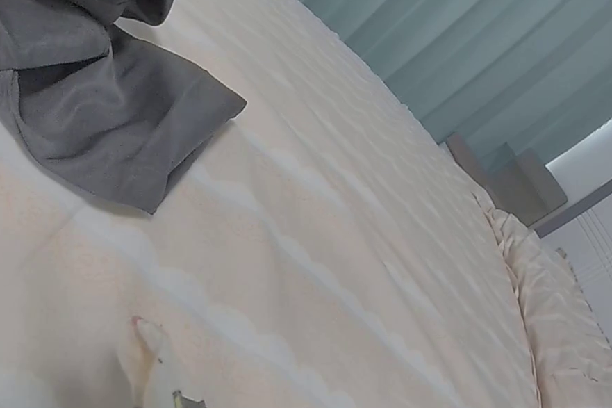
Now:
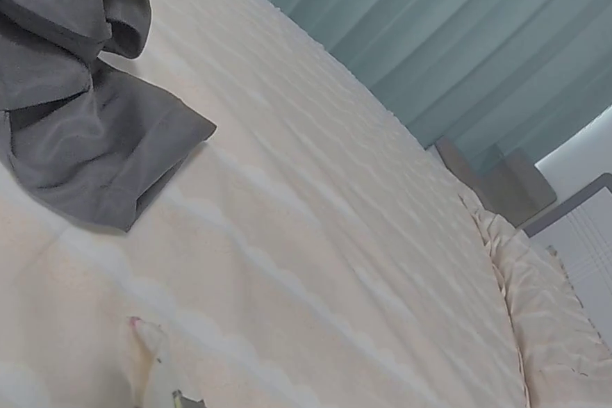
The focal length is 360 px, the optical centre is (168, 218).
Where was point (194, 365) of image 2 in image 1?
[228, 371]
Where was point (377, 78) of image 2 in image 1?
[389, 72]
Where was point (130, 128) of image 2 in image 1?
[155, 97]
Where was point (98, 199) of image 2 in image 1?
[121, 173]
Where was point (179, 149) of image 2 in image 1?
[210, 123]
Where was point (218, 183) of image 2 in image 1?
[247, 165]
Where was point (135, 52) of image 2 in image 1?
[159, 18]
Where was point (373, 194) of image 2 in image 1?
[395, 187]
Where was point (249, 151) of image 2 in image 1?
[276, 133]
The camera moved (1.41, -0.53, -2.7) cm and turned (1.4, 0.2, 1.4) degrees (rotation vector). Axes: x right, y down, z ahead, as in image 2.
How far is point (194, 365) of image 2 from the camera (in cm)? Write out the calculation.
Same point in image 1: (228, 371)
Lens distortion: too large to triangulate
Estimated depth ≈ 17.3 cm
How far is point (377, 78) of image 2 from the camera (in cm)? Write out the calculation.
Same point in image 1: (389, 72)
Lens distortion: too large to triangulate
Estimated depth ≈ 113.3 cm
